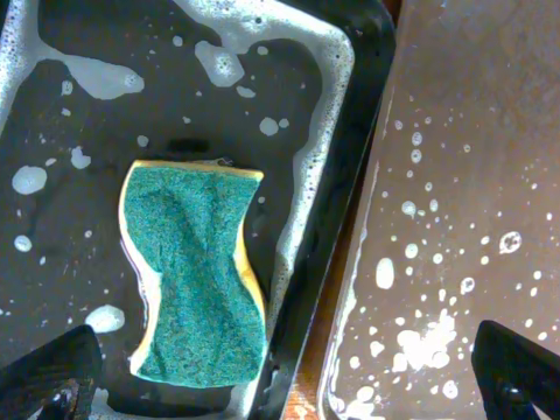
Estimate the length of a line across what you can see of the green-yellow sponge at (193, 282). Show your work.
Actual span ≈ 12.1 cm
Edges: (190, 162), (196, 387)
Span in the image = √((196 - 190)² + (387 - 162)²) = 225 px
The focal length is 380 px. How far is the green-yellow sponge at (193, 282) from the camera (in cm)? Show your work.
Distance from the camera = focal length · actual span / span in the image = 380 · 12.1 / 225 = 20.4 cm
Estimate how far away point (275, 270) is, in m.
0.233
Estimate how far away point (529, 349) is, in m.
0.078
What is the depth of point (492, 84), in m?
0.261
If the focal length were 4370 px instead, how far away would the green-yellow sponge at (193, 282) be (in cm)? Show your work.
Distance from the camera = focal length · actual span / span in the image = 4370 · 12.1 / 225 = 235.0 cm
